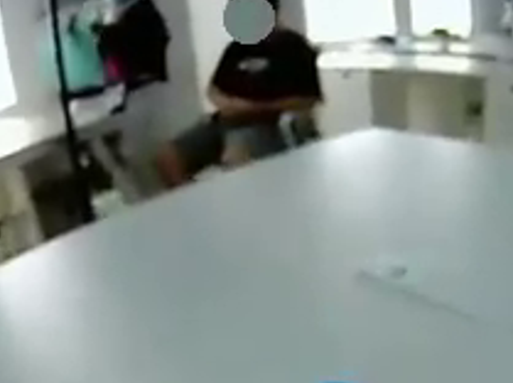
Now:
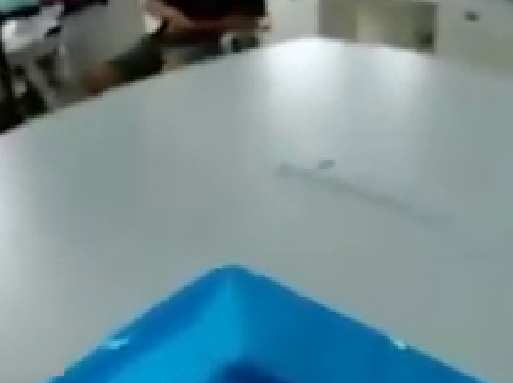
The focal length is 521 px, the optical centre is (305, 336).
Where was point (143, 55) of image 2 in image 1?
[204, 135]
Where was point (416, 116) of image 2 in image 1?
[470, 215]
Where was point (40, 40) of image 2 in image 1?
[106, 117]
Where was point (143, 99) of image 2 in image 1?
[210, 197]
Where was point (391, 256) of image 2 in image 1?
[453, 359]
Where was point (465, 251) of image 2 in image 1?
out of view
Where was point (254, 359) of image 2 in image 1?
out of view
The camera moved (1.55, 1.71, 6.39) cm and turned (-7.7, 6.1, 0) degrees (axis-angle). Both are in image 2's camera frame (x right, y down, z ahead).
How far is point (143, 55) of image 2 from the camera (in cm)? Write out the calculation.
Match in image 1: (204, 135)
Lens distortion: too large to triangulate
Depth by eye: about 179.6 cm
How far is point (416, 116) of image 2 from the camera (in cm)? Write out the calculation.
Match in image 1: (470, 215)
Lens distortion: too large to triangulate
Depth by eye: about 55.6 cm
